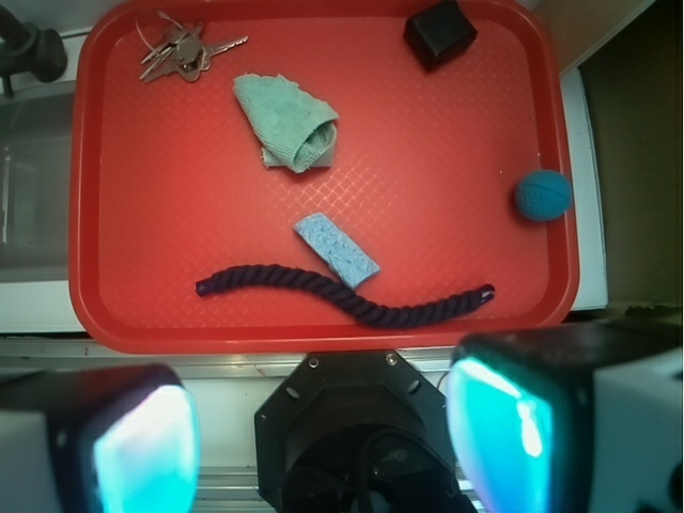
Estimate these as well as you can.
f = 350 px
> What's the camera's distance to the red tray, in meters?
0.309
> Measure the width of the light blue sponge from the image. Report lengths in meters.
0.030
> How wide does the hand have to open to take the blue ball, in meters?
0.045
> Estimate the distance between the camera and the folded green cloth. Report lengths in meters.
0.292
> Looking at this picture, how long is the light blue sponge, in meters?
0.075
